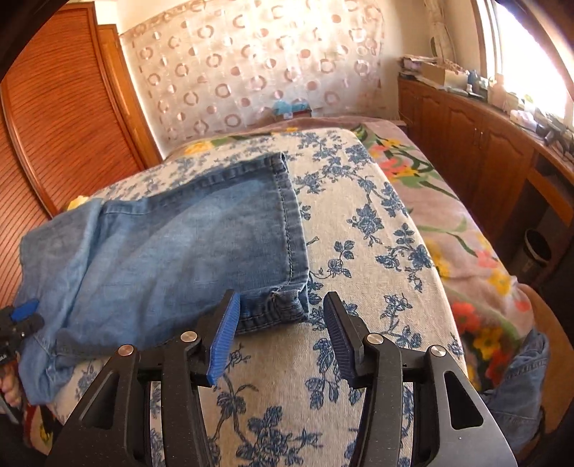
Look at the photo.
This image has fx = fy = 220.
If you stretched a string from the bed located at (366, 230) straight to pixel (404, 332), how long would it be, in inches? -> 3.5
Which is farther from the spot the photo was taken from, pixel (338, 112) or the bed located at (366, 230)? -> pixel (338, 112)
What's the camera depth reading for pixel (203, 190), in inches? -> 9.8
Check whether pixel (354, 226) lies at a greater depth than pixel (375, 106). Return a boolean. -> false
Work out how far pixel (118, 122) is from the camera's viewpoint. I need it in inches. -> 35.9
What is the distance between pixel (354, 226) and pixel (375, 106), measured point to point, in inches? -> 79.2
Pixel (131, 172) or pixel (404, 332): which one is nearer the camera? -> pixel (404, 332)
